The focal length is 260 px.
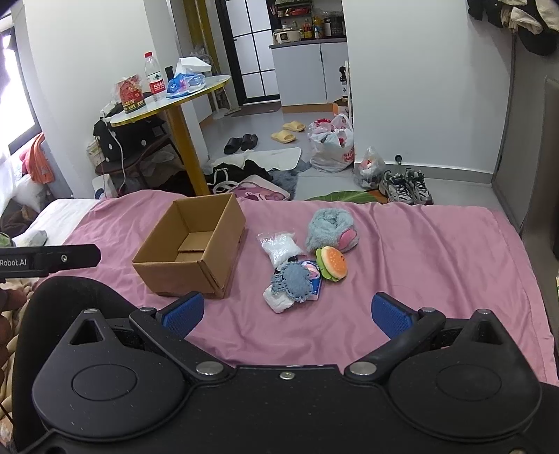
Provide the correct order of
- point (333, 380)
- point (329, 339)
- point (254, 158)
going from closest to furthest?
point (333, 380)
point (329, 339)
point (254, 158)

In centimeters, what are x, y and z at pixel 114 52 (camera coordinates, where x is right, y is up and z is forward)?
(-110.5, 113.9, 109.5)

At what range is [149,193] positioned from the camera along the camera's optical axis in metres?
0.741

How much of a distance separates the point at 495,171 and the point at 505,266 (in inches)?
49.69

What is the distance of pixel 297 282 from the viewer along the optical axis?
38.8cm

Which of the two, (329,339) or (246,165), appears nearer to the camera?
(329,339)

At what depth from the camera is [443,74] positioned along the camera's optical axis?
0.973m

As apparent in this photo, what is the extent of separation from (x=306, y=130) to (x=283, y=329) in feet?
6.440

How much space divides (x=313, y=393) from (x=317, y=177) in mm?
1529

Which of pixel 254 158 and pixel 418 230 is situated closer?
pixel 418 230

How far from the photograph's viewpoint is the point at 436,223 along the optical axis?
1.525ft

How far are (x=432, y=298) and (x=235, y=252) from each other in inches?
14.15

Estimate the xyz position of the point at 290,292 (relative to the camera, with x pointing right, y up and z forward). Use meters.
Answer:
(0.005, -0.092, 0.381)

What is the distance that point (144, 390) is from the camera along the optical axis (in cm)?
4.3

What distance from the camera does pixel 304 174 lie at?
1577mm

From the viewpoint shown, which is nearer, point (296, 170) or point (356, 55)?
point (356, 55)

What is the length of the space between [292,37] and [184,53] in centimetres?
135.2

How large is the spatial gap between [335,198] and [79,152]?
1624 mm

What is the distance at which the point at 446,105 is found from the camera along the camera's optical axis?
108.2 centimetres

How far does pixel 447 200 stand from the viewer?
1.206 meters

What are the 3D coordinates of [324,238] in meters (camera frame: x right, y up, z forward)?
(0.064, -0.014, 0.440)

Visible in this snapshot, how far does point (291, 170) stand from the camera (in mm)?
1611

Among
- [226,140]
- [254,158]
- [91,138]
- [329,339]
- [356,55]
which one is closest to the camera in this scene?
[329,339]
